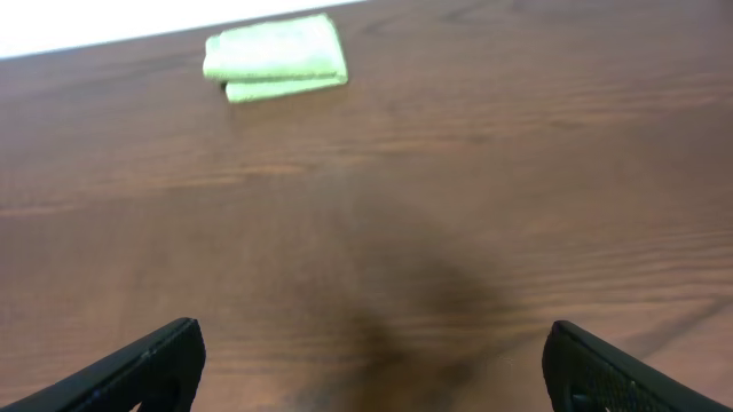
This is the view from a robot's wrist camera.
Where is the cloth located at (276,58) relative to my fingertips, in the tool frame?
106 mm left; 38 mm up; 383 mm forward
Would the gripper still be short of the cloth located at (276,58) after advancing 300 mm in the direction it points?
yes
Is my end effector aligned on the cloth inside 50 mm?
no
